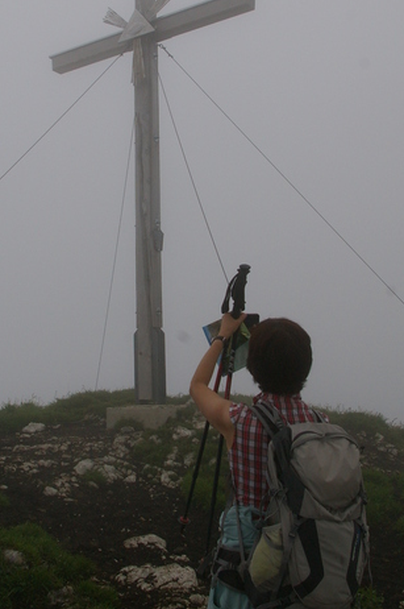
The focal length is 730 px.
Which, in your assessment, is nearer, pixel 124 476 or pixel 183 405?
pixel 124 476

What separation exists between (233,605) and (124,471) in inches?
176

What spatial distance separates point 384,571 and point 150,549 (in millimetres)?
1856

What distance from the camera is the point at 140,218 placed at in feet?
29.8

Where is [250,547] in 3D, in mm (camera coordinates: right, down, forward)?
(207, 1026, 3223)

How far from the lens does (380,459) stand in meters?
8.09

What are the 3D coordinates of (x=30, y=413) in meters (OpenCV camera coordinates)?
(-2.17, 1.36, 9.39)

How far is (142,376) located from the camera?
29.9ft

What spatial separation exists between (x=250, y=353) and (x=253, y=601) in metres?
1.00

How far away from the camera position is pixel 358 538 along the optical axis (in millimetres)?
3115

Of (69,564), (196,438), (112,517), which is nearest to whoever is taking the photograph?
(69,564)

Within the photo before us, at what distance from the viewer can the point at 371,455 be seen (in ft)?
26.9

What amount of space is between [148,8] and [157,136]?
68.0 inches

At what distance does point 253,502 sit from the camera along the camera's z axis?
10.7 feet

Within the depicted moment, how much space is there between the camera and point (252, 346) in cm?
333

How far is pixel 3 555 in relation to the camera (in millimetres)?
5351

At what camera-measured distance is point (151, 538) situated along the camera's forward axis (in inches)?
245

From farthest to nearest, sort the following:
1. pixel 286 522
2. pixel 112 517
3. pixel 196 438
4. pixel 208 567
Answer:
pixel 196 438, pixel 112 517, pixel 208 567, pixel 286 522

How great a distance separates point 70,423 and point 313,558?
22.5 ft

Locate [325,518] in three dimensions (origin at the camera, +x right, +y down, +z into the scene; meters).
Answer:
(0.48, 0.82, 2.93)

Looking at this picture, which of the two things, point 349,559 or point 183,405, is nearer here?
point 349,559

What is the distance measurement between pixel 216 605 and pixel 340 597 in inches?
22.0

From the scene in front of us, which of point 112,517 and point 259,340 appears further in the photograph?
point 112,517
